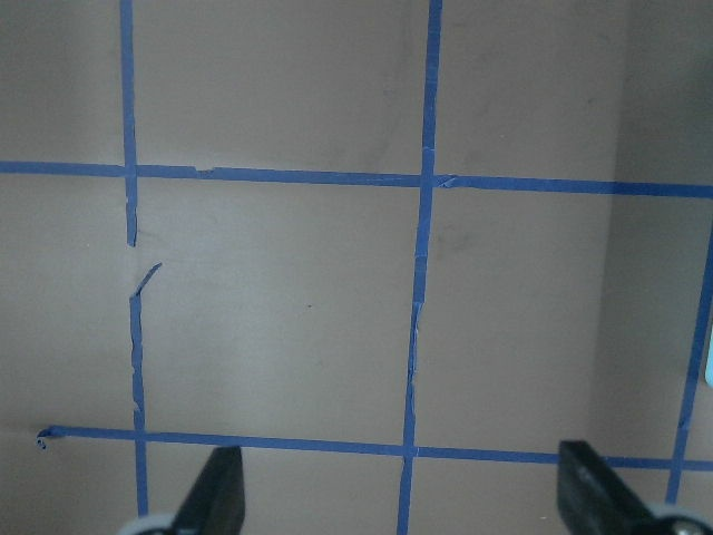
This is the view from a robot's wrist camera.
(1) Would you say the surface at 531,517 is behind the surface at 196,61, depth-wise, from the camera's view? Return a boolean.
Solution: True
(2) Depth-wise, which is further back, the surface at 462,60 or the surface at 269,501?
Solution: surface at 269,501
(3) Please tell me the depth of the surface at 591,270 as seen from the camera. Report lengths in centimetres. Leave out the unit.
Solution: 43.1
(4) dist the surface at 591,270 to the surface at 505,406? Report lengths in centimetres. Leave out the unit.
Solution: 13.9
